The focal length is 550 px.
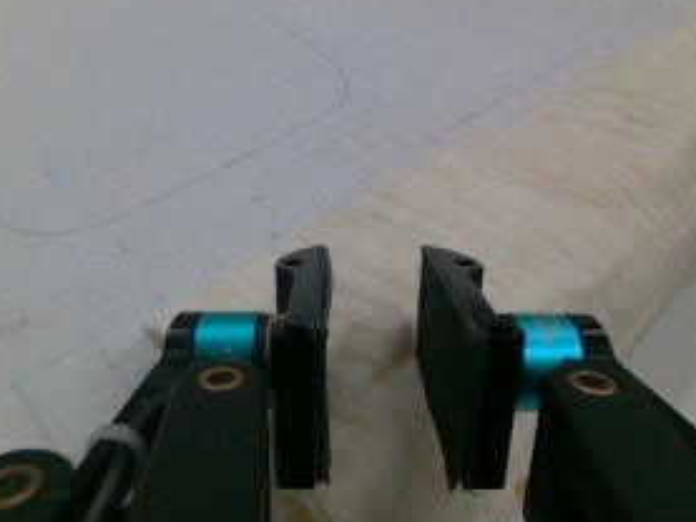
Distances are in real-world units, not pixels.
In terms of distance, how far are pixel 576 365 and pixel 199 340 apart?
0.053m

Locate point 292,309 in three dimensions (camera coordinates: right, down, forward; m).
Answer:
(-0.008, 0.007, 0.080)

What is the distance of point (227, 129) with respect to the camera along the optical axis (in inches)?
7.68

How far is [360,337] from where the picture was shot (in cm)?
10.8

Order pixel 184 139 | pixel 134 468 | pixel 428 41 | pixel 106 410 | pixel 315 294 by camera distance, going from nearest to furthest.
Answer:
pixel 134 468 < pixel 315 294 < pixel 106 410 < pixel 184 139 < pixel 428 41

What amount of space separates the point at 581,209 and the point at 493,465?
0.091 m

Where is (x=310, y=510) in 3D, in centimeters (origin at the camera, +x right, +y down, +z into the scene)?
(-0.6, 4.0, 8.7)

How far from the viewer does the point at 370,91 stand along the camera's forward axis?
22.3 cm

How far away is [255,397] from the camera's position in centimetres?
6.6

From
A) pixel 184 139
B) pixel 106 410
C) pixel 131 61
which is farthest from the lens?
pixel 131 61

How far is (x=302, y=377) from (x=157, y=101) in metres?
0.158

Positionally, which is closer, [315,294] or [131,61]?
[315,294]

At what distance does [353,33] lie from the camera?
25.1 cm

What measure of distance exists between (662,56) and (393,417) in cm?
19.2

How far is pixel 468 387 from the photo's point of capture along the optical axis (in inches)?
2.99

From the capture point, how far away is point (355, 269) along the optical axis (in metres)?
0.136

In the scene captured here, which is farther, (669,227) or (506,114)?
(506,114)

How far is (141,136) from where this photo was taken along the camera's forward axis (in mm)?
185

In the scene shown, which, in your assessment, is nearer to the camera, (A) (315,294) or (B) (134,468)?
(B) (134,468)

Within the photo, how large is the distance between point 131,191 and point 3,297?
0.049 meters

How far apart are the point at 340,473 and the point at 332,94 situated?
16.5cm

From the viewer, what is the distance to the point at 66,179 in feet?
0.549

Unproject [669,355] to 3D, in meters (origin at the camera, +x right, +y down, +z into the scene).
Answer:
(0.094, 0.028, 0.163)
